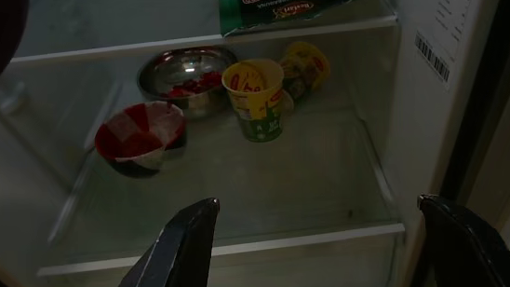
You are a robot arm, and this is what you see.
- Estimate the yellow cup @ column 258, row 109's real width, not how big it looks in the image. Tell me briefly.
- Probably around 6.8 centimetres.
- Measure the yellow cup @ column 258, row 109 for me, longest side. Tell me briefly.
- It's about 12.0 centimetres long.
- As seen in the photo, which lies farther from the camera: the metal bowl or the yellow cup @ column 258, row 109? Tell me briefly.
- That's the metal bowl.
